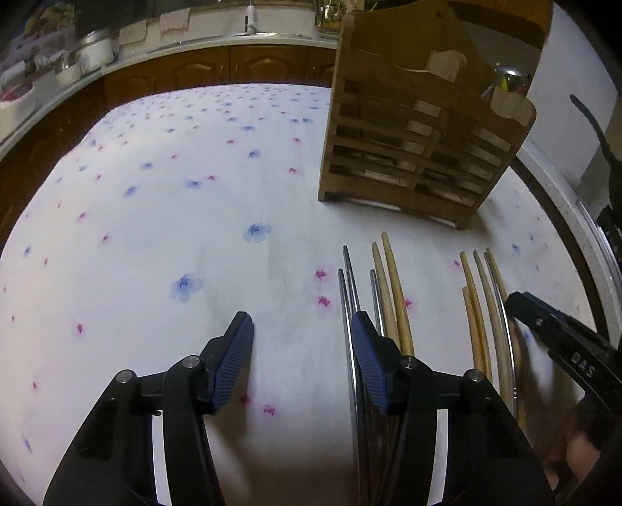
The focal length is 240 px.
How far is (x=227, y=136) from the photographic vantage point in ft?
0.745

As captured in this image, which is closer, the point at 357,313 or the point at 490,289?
the point at 357,313

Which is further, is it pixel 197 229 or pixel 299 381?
pixel 197 229

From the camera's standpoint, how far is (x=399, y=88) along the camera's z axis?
4.02 inches

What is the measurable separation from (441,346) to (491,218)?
17.8 centimetres

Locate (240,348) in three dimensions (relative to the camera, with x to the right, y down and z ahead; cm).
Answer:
(-2.6, 4.1, 9.8)

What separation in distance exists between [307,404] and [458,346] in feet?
0.332

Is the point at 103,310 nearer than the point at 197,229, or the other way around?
the point at 103,310

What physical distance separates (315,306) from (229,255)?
0.198 ft

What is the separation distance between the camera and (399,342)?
12.3 cm

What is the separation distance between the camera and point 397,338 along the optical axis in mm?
124

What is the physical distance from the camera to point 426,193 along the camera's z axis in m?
0.163

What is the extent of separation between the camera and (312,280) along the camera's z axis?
5.53 inches

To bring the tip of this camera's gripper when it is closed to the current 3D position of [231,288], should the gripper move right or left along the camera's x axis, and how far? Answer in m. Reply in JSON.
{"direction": "left", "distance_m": 0.038}

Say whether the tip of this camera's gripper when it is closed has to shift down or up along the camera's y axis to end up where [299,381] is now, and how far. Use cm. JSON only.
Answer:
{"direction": "down", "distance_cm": 2.7}

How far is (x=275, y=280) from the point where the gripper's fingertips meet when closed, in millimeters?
26

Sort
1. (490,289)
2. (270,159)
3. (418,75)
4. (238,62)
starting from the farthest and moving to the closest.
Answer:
(238,62) → (270,159) → (490,289) → (418,75)

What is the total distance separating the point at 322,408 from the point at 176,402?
74mm

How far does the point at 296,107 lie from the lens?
28.9 cm

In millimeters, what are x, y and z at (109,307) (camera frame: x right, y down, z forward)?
(-119, 32, 113)

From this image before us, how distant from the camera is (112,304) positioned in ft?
0.374

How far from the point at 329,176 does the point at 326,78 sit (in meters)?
1.063

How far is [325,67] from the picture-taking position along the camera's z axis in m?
0.847

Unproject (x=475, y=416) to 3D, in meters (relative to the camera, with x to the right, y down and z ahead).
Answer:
(0.052, 0.047, 0.044)

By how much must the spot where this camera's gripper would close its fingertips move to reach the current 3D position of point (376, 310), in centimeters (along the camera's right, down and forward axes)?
(4.5, -0.3, 0.3)

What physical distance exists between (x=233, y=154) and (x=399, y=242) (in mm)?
165

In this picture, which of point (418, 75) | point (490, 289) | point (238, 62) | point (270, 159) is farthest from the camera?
point (238, 62)
